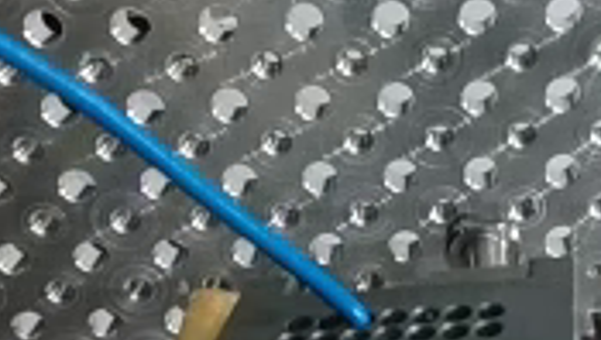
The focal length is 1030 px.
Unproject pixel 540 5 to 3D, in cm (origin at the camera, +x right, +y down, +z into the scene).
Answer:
(6.5, -4.5, 27.4)

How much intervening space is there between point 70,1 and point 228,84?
0.151 feet

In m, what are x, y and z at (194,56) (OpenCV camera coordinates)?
(-0.029, -0.031, 0.291)

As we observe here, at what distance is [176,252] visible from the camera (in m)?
0.320

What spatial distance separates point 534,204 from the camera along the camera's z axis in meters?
0.299

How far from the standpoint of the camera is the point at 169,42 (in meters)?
0.290

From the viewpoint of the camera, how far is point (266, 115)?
0.296m

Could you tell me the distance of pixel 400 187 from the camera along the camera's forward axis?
0.301 metres

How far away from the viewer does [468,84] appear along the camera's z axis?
0.938 feet

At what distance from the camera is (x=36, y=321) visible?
1.093 feet

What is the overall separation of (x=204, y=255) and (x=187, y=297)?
0.015 metres

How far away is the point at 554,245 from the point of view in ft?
1.006

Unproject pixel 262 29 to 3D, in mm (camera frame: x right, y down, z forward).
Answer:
(-10, -38, 286)

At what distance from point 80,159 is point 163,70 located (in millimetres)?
37

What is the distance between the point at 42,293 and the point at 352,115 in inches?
4.35

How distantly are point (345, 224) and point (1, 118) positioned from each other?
10.0 centimetres

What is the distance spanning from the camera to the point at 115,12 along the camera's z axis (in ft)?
0.946

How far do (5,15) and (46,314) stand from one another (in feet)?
0.307
